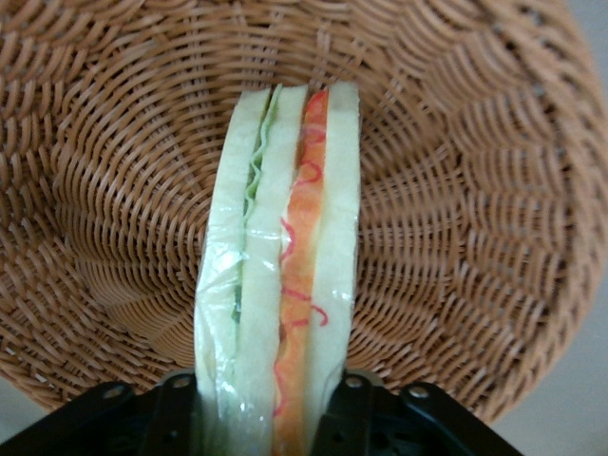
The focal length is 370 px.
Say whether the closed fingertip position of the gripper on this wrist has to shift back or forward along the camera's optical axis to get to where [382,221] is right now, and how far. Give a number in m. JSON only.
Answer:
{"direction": "forward", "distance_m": 0.022}

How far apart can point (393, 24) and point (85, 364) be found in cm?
24.0

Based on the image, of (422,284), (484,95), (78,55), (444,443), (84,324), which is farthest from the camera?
(84,324)

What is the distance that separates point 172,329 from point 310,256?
153 millimetres

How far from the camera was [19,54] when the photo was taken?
0.146 metres

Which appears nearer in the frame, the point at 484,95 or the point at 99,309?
the point at 484,95

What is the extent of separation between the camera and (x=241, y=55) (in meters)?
0.157

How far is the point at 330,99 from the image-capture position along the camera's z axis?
0.134 metres

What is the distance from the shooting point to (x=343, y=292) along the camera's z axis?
0.106m

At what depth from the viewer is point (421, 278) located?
0.198 meters

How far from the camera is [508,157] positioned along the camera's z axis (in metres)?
0.147

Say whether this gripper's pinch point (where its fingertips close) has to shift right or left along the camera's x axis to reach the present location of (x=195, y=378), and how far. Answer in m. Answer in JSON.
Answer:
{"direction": "left", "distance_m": 0.024}

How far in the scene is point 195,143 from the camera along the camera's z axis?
17.7 cm

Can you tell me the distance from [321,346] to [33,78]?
0.537 feet

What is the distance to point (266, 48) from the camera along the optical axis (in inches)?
6.14

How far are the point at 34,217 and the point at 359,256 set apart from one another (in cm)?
17.2

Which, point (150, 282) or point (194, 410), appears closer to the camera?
point (194, 410)

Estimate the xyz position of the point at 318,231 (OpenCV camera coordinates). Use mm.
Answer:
(4, 0, 108)

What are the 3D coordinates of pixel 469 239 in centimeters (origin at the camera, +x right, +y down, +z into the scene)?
(8.2, 0.3, 18.5)

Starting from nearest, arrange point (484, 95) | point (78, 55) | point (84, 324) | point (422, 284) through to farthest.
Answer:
1. point (484, 95)
2. point (78, 55)
3. point (422, 284)
4. point (84, 324)

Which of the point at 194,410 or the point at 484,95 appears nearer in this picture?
the point at 194,410

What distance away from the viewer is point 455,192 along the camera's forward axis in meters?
0.176

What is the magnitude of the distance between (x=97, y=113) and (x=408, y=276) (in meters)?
0.174

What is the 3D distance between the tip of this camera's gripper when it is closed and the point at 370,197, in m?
0.084

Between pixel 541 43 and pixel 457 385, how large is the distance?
0.530ft

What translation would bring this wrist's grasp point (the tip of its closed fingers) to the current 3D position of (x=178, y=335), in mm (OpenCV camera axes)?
(-67, 11, 63)

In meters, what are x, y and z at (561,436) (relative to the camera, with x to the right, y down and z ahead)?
(0.177, 0.141, 0.255)
